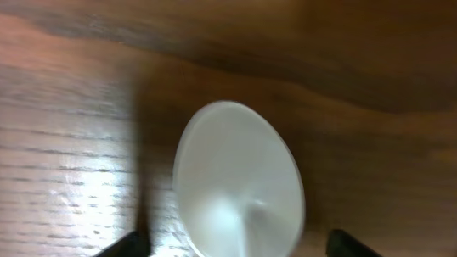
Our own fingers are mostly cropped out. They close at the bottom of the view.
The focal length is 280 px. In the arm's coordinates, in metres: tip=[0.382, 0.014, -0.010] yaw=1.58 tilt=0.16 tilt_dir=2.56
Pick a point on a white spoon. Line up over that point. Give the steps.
White spoon: at (237, 178)
Where the gripper would land: (231, 252)
Gap right in the picture: about 0.002 m
Gap up in the picture: about 0.028 m
Picture right, in the arm's axes = (cos(yaw), sin(yaw)) = (cos(1.58), sin(1.58)) = (-0.009, 1.000)
Picture up, in the arm's axes = (-sin(yaw), cos(yaw)) = (-1.000, -0.009)
Move = gap right * picture right + gap up * picture up = 0.002 * (-0.009, 1.000) + 0.028 * (-1.000, -0.009) = (-0.028, 0.002) m
Target = tip + move = (0.382, 0.014) + (-0.028, 0.002) = (0.354, 0.016) m
Length of the move = sqrt((-0.028)^2 + 0.002^2) = 0.028 m
Lined up before the move (within 0.02 m)? 0.028 >= 0.02, so no
